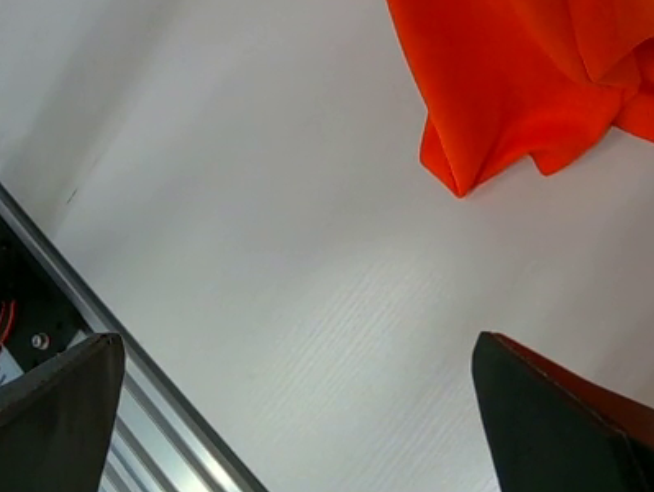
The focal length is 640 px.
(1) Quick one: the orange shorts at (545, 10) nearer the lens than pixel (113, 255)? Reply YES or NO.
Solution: YES
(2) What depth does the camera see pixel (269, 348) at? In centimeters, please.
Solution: 42.7 cm, roughly.
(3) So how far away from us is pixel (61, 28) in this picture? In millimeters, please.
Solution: Close to 556 mm.
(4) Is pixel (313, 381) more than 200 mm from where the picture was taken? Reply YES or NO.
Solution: YES
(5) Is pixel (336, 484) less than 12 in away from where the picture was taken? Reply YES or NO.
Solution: NO
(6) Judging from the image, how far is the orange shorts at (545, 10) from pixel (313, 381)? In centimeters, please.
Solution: 26.6 cm
